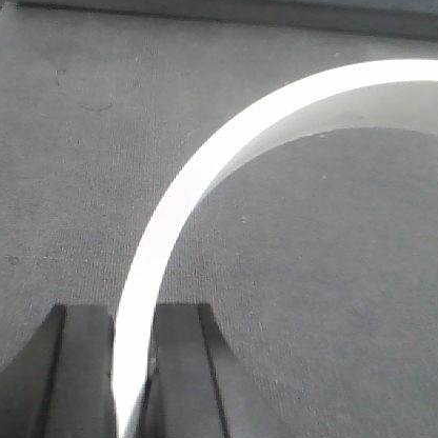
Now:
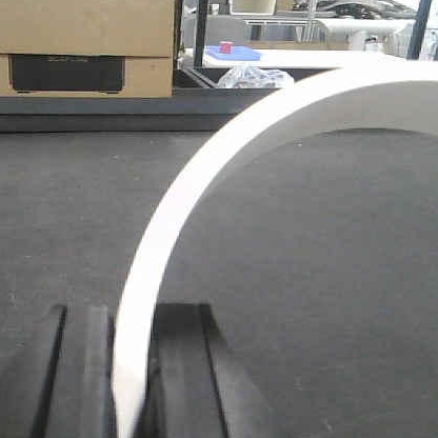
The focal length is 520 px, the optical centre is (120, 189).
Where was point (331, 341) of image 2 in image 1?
out of view
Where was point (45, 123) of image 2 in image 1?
[182, 5]
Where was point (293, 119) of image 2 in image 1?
moved
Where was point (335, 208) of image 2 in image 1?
out of view
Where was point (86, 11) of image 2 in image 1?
out of view
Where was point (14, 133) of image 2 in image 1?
[137, 14]
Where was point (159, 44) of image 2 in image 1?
out of view
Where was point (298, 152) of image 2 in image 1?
out of view
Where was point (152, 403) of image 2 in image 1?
on the gripper
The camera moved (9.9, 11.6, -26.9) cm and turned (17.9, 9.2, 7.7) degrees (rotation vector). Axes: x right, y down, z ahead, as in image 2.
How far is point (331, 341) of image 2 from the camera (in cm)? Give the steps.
In image 1: out of view, so can't triangulate
Depth by eye ≈ 49.3 cm
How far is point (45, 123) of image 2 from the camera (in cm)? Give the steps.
In image 1: (182, 5)
Lens distortion: small
With the camera's turn undone = (182, 5) rotated by (-17.9, -9.2, -7.7) degrees = (84, 174)
Parallax in y = 174 - 123 = 51 px
Pixels from centre = 174 - 189 = -15 px
Depth = (focal length · move down - pixels from centre · move ahead) / parallax = (520 · 11.6 - (-15) · (-26.9)) / 51 = (6032 - 403.5) / 51 = 5628.5 / 51 = 110.4 cm
